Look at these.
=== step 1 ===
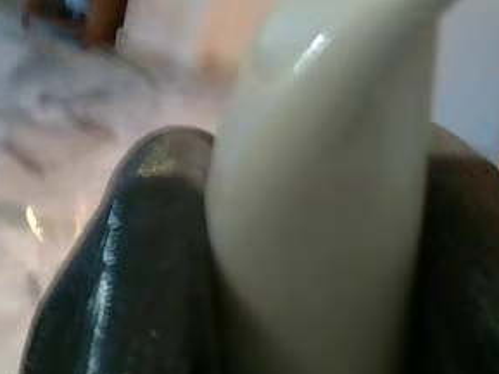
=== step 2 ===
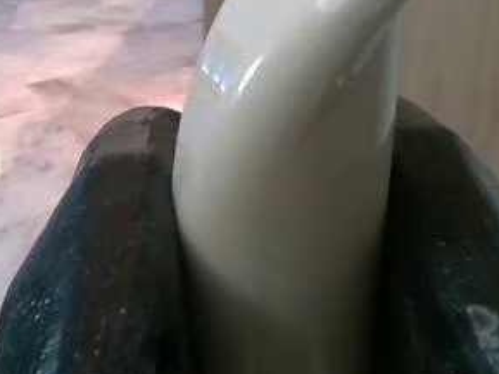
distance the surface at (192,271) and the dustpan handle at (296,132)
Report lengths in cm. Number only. 1.7
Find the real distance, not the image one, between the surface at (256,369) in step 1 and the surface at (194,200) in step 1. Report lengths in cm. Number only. 1.7
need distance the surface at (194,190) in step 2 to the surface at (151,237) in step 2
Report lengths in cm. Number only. 0.6
